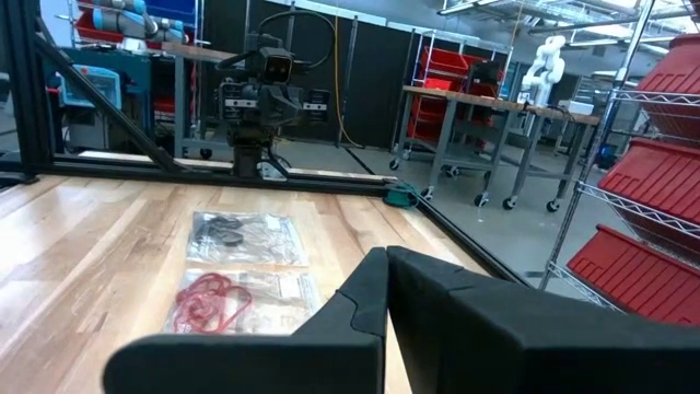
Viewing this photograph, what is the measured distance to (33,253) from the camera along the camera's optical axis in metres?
0.405

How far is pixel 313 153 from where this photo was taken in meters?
3.691

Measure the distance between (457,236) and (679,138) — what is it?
1053 millimetres

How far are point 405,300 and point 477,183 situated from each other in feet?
13.987

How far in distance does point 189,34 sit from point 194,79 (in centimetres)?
58.9

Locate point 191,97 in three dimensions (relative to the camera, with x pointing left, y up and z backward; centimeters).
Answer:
(117.2, 74.7, -258.3)

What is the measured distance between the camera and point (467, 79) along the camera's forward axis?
3567mm

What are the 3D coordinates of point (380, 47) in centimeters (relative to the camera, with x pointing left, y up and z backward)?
(-32.2, 173.5, -402.5)

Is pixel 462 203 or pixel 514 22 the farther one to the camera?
pixel 514 22

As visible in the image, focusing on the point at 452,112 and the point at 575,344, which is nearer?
the point at 575,344

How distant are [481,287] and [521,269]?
2406mm

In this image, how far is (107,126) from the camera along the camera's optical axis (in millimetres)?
2415

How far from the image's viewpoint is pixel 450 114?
320.9cm

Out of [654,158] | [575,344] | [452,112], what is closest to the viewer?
[575,344]

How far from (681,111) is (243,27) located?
3383mm

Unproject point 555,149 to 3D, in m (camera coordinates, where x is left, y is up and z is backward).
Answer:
(-2.477, 0.616, -4.291)

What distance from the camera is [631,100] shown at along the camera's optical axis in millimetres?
1156

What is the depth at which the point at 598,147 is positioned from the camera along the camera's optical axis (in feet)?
4.275

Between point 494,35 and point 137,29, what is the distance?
401.4cm

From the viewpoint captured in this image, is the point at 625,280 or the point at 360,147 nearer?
the point at 625,280

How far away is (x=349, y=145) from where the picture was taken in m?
4.304

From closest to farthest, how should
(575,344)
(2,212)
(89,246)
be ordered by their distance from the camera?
(575,344) < (89,246) < (2,212)

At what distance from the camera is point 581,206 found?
363.0 centimetres
